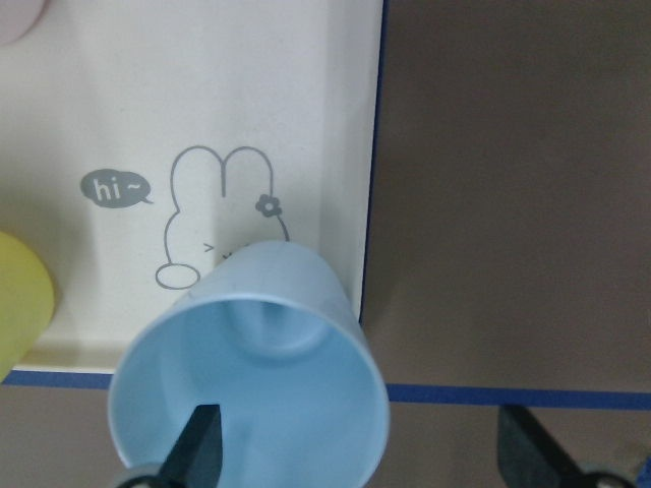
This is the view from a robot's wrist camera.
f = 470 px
<question>what sideways move puts the gripper in line with the yellow cup at pixel (25, 284) in inches? Tell me briefly.</question>
<answer>Probably 5.1 inches to the left.</answer>
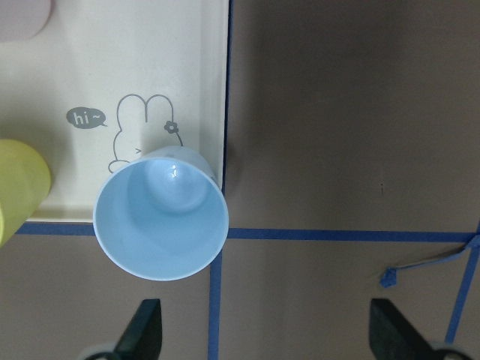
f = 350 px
<question>what sideways move puts the gripper in line with the blue cup at pixel (160, 213) in inches? Tell me briefly.</question>
<answer>Probably 3.0 inches to the left.</answer>
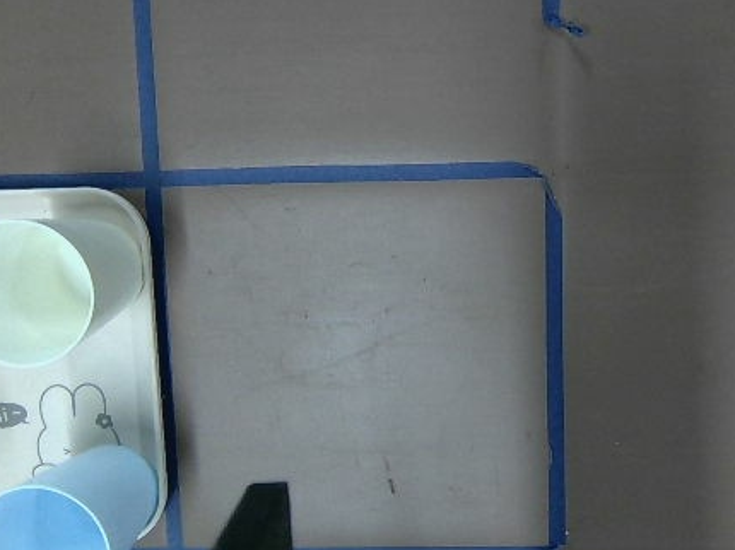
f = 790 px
<question>what sideways move puts the gripper in line with the blue cup at pixel (50, 542) in inches? Tell me briefly.</question>
<answer>Probably 10.5 inches to the left.</answer>
